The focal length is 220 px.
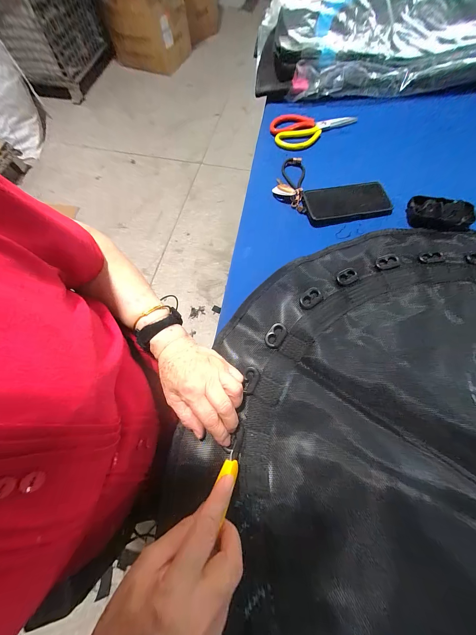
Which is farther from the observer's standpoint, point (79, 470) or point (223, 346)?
point (223, 346)

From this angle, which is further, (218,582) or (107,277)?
(107,277)

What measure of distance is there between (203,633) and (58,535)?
0.436 feet

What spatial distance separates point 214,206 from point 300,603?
1.62m

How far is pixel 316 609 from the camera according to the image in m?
0.24

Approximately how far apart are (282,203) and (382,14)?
0.73 m

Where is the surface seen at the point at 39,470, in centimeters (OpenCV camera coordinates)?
(-13.1, 10.1, 14.6)

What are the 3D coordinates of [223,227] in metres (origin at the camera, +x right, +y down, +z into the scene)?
(-0.093, -0.555, 1.374)

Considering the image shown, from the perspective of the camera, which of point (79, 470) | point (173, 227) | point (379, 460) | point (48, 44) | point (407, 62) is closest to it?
point (79, 470)

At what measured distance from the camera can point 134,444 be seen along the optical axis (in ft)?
0.87

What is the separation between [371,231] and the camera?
1.379ft

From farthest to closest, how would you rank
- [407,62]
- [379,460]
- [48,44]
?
[48,44], [407,62], [379,460]

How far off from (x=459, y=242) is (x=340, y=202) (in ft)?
0.75

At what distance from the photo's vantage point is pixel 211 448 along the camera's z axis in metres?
0.30

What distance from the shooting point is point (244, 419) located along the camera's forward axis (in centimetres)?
30.9

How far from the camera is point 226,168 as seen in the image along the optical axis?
5.439 ft

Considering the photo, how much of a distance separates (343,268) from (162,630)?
0.45 metres

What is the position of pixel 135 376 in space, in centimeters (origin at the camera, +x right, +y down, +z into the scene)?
(-13.8, 7.9, 29.8)

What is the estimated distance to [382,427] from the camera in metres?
0.30

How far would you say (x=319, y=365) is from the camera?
0.32 meters

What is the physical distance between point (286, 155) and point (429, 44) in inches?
21.30

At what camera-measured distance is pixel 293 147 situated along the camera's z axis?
504 mm

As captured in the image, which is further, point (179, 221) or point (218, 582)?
point (179, 221)
